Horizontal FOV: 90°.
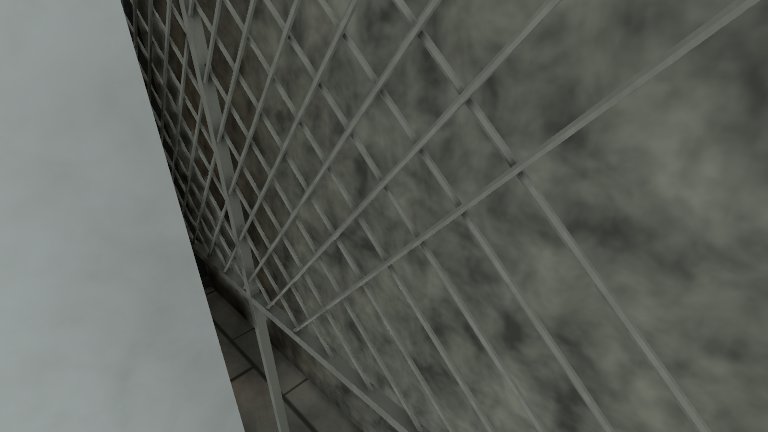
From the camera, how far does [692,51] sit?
567mm

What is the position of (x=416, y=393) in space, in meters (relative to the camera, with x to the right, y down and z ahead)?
(0.117, 0.640, 1.402)

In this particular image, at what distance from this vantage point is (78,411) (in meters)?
1.225

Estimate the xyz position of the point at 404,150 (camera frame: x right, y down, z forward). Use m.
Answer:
(0.055, -0.176, 1.046)

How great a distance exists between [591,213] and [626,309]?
202 mm

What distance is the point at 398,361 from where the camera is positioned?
1417 mm

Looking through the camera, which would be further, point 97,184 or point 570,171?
point 97,184

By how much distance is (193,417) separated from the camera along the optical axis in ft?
5.023

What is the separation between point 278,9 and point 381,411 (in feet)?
3.967

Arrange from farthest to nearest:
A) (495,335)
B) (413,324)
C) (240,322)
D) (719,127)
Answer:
(240,322), (413,324), (495,335), (719,127)

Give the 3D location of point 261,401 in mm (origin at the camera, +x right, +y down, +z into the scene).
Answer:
(-637, 964, 2021)

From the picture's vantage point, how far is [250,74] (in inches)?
58.91

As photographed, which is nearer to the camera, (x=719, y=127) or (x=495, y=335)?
(x=719, y=127)

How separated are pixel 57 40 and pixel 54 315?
0.744 meters

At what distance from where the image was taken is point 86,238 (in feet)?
3.645

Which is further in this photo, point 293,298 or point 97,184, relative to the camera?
point 293,298

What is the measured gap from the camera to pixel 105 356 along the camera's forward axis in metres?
1.236

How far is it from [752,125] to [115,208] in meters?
1.439

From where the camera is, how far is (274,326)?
225.1cm

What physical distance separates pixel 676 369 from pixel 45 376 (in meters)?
1.600

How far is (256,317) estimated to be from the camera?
1377 mm

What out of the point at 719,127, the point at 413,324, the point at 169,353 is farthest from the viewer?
the point at 169,353

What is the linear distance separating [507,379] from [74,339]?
49.23 inches
